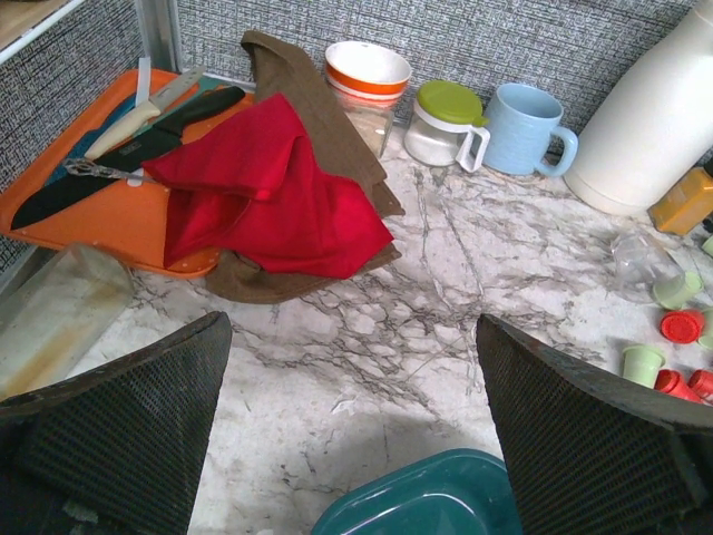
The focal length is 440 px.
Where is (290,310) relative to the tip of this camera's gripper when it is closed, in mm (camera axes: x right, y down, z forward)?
(-55, 20, 259)

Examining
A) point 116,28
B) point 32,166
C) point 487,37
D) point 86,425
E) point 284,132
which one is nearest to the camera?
point 86,425

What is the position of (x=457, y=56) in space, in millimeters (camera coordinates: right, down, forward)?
(138, -291, 592)

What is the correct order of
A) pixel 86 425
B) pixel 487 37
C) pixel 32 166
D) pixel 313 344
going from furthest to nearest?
1. pixel 487 37
2. pixel 32 166
3. pixel 313 344
4. pixel 86 425

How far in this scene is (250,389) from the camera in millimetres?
357

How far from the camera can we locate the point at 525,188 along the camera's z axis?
589mm

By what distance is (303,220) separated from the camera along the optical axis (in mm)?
378

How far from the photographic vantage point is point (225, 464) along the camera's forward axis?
320 mm

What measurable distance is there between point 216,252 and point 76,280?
11.8 centimetres

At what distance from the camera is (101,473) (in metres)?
0.079

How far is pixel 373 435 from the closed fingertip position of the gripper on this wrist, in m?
0.235

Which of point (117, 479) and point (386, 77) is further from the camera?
point (386, 77)

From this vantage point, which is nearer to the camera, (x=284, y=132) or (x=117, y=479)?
(x=117, y=479)

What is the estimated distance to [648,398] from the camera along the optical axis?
7.6 centimetres

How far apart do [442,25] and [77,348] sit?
0.553 m

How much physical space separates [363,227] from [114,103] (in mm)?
351

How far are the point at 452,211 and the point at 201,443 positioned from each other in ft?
1.504

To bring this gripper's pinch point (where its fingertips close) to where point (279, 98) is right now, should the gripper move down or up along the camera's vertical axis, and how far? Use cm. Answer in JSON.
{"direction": "up", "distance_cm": 16.2}

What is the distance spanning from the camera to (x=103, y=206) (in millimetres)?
434

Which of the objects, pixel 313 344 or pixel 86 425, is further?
pixel 313 344

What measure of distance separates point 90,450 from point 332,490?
282 mm

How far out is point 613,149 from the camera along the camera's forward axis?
53.8cm

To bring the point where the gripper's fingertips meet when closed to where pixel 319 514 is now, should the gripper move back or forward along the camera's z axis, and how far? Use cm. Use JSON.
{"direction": "forward", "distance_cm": 16.2}

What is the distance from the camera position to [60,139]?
465 mm

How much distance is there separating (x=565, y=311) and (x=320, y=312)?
0.268 metres

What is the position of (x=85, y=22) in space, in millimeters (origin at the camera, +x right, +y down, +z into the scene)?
(-293, -266, 467)

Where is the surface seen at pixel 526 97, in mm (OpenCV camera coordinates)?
(224, -226, 571)
